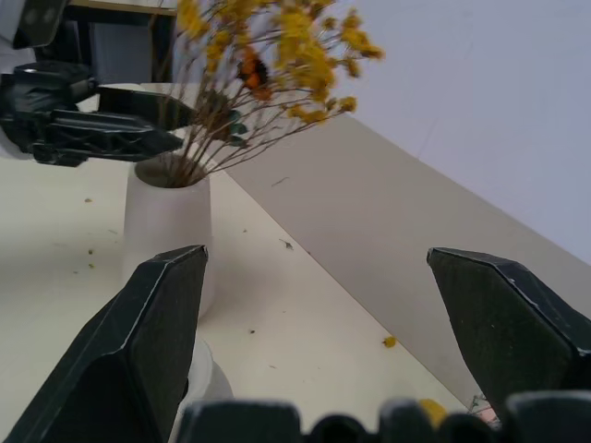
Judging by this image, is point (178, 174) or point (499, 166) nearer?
point (178, 174)

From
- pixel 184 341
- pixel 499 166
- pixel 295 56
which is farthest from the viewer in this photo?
pixel 499 166

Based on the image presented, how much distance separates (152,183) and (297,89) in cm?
13.3

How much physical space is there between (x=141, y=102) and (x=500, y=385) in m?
0.26

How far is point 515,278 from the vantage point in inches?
2.82

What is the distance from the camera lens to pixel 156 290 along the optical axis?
0.07m

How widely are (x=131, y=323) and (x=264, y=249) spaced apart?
1.254ft

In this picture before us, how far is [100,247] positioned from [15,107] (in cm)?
21.9

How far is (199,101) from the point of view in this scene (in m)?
0.23

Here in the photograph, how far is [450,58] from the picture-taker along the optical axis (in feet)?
2.00

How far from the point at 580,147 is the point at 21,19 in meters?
0.64

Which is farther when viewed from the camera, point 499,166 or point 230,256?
point 499,166

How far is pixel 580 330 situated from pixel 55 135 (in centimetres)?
23.0

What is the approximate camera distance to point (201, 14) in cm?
19.6

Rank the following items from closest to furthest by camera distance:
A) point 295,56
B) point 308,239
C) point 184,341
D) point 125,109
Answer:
point 184,341 → point 295,56 → point 125,109 → point 308,239

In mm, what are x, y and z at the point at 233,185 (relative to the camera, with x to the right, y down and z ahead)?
(-84, -53, 532)

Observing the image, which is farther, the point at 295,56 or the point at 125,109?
the point at 125,109

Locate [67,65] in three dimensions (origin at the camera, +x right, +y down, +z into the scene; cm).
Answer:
(-14.4, -10.0, 23.2)

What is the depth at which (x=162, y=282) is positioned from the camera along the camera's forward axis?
0.07 metres

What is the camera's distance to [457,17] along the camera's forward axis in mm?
584

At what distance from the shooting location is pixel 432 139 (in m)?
0.67

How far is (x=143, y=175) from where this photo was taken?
265 millimetres

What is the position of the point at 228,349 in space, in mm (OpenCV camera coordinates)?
(-56, 116, 328)
